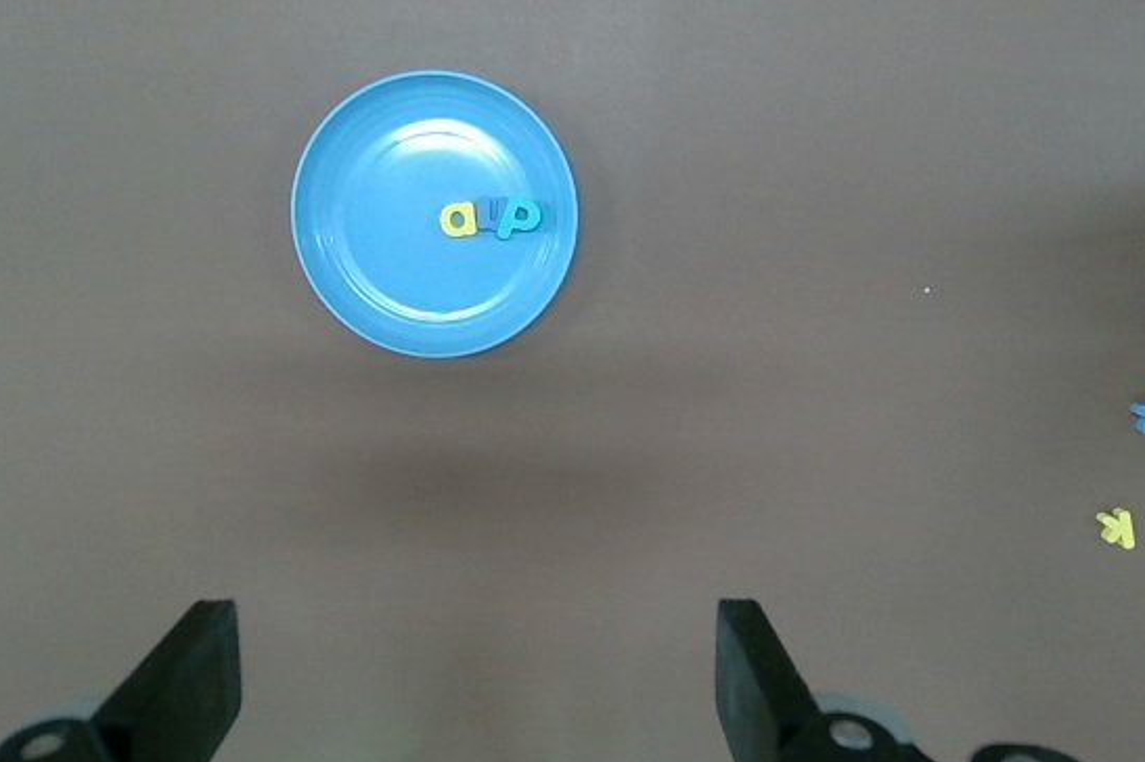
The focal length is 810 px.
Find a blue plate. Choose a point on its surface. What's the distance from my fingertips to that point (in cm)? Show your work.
Where the fingertips would meet: pixel (481, 617), depth ≈ 16.4 cm
Blue plate: pixel (377, 273), depth ≈ 58.2 cm
Ahead = object depth - fingertip depth = 58.2 - 16.4 = 41.8 cm
Right of the fingertips ≈ -10.0 cm
Down from the fingertips ≈ -8.9 cm
Total distance = √(ahead² + right² + down²) = √(41.8² + (-10.0)² + (-8.9)²) = 43.9 cm
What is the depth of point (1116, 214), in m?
0.60
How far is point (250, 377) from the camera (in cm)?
60.0
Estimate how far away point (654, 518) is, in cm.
62.6
